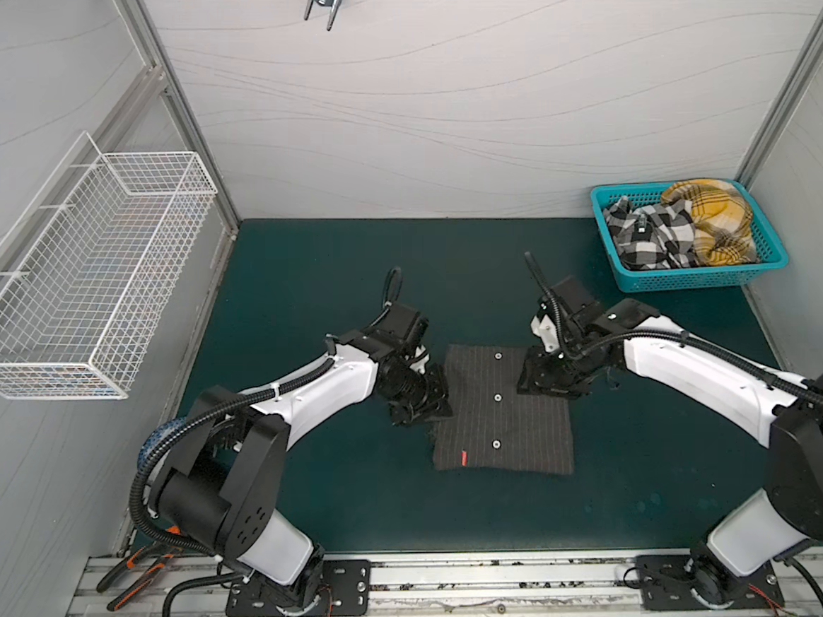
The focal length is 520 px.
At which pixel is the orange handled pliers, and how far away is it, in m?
(148, 575), 0.744 m
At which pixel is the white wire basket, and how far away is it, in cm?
(73, 301), 69.7 cm
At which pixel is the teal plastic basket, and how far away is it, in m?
(771, 255), 1.068 m
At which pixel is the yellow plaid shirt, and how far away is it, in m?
(722, 215), 1.081 m
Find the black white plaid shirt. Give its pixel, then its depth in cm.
(657, 236), 108.6 cm
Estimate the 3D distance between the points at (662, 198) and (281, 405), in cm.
97.7
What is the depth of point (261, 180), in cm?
118.0
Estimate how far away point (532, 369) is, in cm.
76.6
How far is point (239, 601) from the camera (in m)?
0.736
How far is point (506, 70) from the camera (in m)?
0.981
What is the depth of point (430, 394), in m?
0.790
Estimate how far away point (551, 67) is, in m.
0.978
